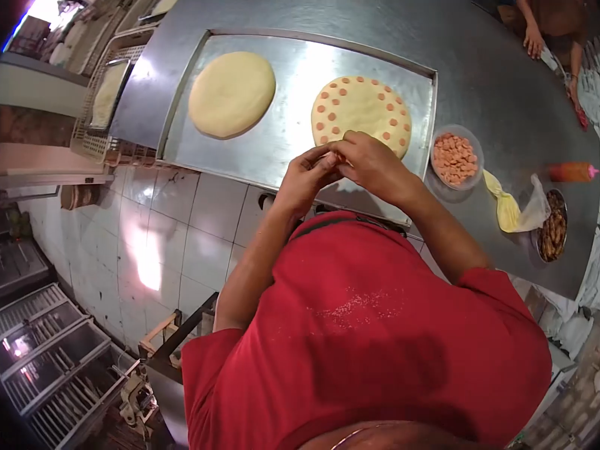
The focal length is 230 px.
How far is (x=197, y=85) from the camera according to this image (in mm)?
484

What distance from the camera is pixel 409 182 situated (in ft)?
1.03

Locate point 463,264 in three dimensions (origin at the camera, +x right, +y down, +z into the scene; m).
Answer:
(0.274, 0.068, 0.315)

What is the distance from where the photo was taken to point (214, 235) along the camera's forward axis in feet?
4.92

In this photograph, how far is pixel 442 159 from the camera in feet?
1.60

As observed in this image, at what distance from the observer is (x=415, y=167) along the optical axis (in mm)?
508

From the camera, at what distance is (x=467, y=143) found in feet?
1.51

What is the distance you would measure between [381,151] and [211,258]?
1454 millimetres

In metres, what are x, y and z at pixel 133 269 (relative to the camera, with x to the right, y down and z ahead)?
(-1.462, 0.392, 1.613)

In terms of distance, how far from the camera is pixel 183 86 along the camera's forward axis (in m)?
0.53

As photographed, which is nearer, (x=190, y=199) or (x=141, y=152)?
(x=141, y=152)

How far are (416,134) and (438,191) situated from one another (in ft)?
0.52

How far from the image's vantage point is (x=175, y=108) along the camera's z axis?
0.54 metres

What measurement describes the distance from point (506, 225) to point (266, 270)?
0.67 metres

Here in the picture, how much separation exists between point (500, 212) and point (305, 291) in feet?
2.04

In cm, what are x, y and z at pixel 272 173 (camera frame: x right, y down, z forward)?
(-6.8, -12.5, 55.5)

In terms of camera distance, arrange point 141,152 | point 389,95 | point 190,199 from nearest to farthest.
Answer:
point 389,95 < point 141,152 < point 190,199

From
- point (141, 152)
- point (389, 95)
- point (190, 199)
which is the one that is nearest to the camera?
point (389, 95)

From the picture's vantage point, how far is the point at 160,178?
1.51m

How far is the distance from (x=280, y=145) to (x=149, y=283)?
1777 millimetres

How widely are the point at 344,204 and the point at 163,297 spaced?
6.067 feet

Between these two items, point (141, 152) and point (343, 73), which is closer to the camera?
point (343, 73)
